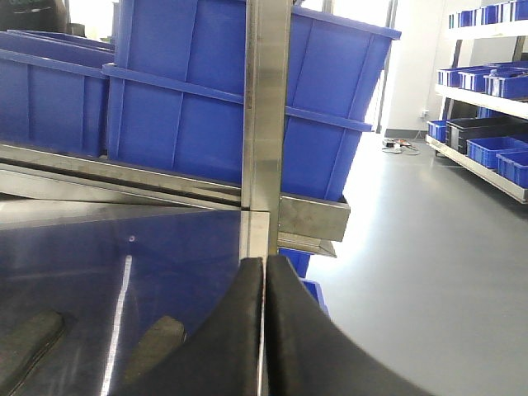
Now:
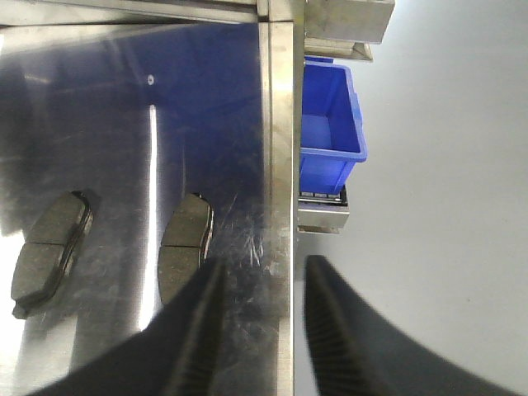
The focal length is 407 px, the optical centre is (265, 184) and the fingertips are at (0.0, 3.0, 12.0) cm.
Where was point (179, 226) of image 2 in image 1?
[152, 340]
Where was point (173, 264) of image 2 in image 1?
[140, 371]
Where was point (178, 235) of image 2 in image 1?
[149, 347]
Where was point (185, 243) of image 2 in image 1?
[155, 354]
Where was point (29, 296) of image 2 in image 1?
out of view
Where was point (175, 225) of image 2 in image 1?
[148, 339]
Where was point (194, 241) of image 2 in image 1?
[164, 353]
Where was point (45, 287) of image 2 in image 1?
out of view
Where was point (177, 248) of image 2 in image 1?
[147, 358]
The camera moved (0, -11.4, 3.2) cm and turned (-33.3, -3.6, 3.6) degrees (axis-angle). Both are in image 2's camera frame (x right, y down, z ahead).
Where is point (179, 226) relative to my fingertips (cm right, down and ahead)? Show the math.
Match in image 1: (152, 340)
Lens distortion: small
Without the rotation = (152, 340) rotated by (33.3, 3.6, -3.6) degrees = (186, 100)
Parallax in y = 100 - 226 = -126 px
Pixels from centre = 100 - 184 = -84 px
Depth = (focal length * move down - pixels from centre * move ahead) / parallax = (407 * (-11.4) - (-84) * 3.2) / (-126) = (-4639.8 - (-268.8)) / (-126) = -4371 / (-126) = 34.7 cm
Right of the camera = (x - centre x) * depth / focal length = (179 - 265) * 34.7 / 407 = -7.3 cm
Down from the camera = (y - centre y) * depth / focal length = (226 - 184) * 34.7 / 407 = 3.6 cm
From the fingertips = (right, down, depth) - fingertips = (-7.3, 3.6, 34.7) - (0.0, 3.0, 12.0) = (-7.3, 0.6, 22.7) cm
Between the fingers? no
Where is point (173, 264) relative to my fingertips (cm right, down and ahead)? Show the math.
Match in image 1: (140, 371)
Lens distortion: small
Without the rotation = (140, 371) rotated by (33.3, 3.6, -3.6) degrees = (181, 127)
Parallax in y = 127 - 264 = -137 px
Pixels from centre = 127 - 184 = -57 px
Depth = (focal length * move down - pixels from centre * move ahead) / parallax = (407 * (-11.4) - (-57) * 3.2) / (-137) = (-4639.8 - (-182.4)) / (-137) = -4457.4 / (-137) = 32.5 cm
Right of the camera = (x - centre x) * depth / focal length = (173 - 265) * 32.5 / 407 = -7.3 cm
Down from the camera = (y - centre y) * depth / focal length = (264 - 184) * 32.5 / 407 = 6.4 cm
From the fingertips = (right, down, depth) - fingertips = (-7.3, 6.4, 32.5) - (0.0, 3.0, 12.0) = (-7.3, 3.4, 20.5) cm
Between the fingers? no
